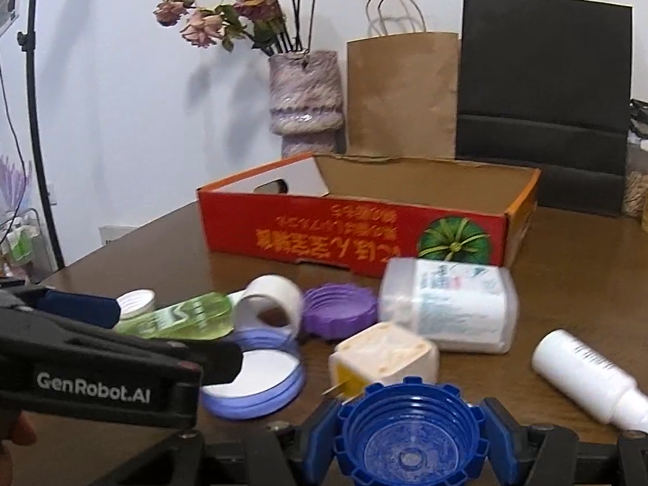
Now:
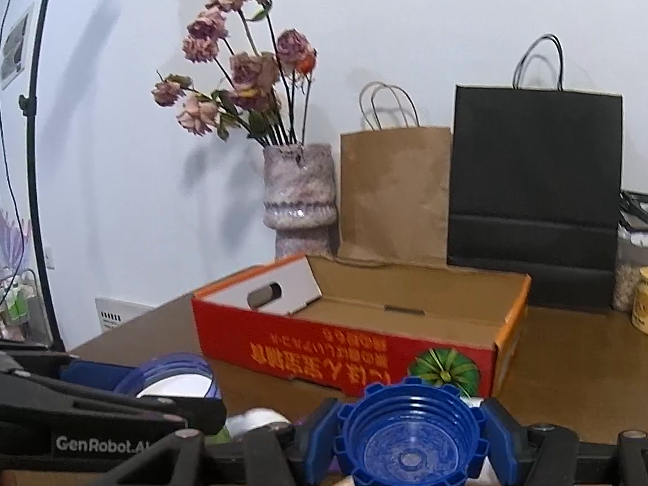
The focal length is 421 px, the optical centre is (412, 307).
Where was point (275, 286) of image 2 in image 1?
[281, 182]
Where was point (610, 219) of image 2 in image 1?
[620, 124]
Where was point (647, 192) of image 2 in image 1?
out of view
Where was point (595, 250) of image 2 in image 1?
[605, 153]
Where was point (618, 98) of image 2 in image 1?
[628, 8]
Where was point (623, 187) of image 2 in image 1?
[633, 96]
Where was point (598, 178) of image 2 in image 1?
[607, 83]
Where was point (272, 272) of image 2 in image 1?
[278, 168]
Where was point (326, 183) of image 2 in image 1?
[333, 88]
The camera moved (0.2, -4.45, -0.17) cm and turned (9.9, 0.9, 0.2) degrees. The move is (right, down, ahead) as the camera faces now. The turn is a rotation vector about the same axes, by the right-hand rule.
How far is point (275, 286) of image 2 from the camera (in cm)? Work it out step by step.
Match in image 1: (281, 182)
Lens distortion: too large to triangulate
Estimated depth: about 54.1 cm
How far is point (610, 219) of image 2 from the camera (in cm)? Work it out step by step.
Match in image 1: (620, 124)
Lens distortion: too large to triangulate
Estimated depth: about 54.6 cm
